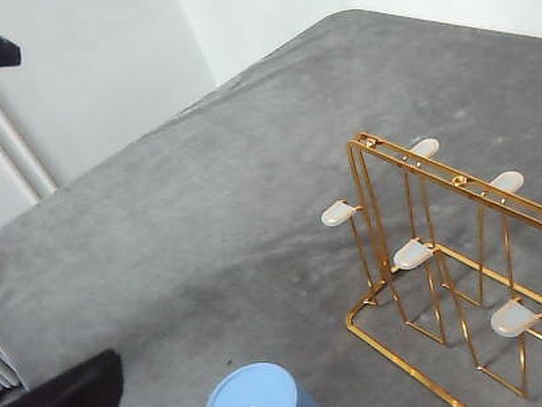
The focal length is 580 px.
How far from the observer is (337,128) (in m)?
0.811

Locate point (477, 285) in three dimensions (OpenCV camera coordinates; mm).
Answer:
(192, 76, 527)

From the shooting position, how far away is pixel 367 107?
82.5 cm

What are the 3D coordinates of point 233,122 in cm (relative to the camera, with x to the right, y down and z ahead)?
(-5.7, -12.4, 92.1)

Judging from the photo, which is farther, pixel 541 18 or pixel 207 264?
pixel 541 18

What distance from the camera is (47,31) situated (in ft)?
4.491

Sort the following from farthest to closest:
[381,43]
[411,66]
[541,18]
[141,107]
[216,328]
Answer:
[141,107], [381,43], [411,66], [541,18], [216,328]

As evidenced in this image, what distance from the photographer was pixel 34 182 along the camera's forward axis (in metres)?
1.510

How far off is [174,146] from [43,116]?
2.126 feet

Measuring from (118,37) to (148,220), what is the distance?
793 millimetres

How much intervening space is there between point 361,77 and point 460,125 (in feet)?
0.724

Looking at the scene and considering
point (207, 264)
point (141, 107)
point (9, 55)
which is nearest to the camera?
point (9, 55)

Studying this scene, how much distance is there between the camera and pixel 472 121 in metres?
0.716

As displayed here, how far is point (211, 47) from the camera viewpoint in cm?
158.1

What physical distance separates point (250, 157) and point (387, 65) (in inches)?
10.38

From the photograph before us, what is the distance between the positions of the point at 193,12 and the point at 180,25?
0.068 meters

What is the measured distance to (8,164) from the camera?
146.6cm

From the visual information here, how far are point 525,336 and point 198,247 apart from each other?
1.291 feet

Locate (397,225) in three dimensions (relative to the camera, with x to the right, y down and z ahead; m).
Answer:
(0.137, 0.024, 0.628)

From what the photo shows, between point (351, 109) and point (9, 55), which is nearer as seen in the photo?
point (9, 55)

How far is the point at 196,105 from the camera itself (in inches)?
39.84

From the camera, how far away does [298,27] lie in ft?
4.071

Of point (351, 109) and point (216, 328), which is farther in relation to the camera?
point (351, 109)
